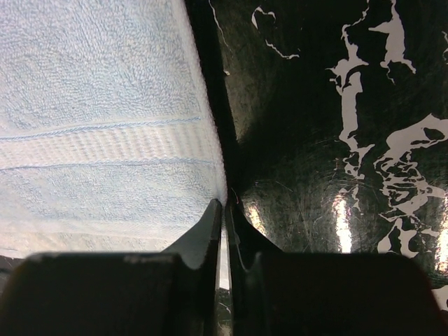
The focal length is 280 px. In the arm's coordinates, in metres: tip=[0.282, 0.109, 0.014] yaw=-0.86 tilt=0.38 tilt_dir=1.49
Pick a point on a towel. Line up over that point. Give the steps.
Towel: pixel (110, 160)
Going straight down, the gripper lands at: (226, 199)
Offset right in the picture ~ -0.070 m
Offset up in the picture ~ 0.015 m
Picture right, in the arm's axes = (cos(yaw), sin(yaw)) = (cos(-0.86), sin(-0.86)) = (0.652, -0.758)
Picture up, in the arm's axes = (-sin(yaw), cos(yaw)) = (0.758, 0.652)
Move = offset right * picture right + offset up * picture up = -0.070 * (0.652, -0.758) + 0.015 * (0.758, 0.652) = (-0.034, 0.063) m
Goal = tip + move = (0.282, 0.109) + (-0.034, 0.063) = (0.248, 0.172) m
Length of the move = sqrt((-0.034)**2 + 0.063**2) = 0.072 m
Lined up before moving (within 0.02 m)? 0.072 >= 0.02, so no
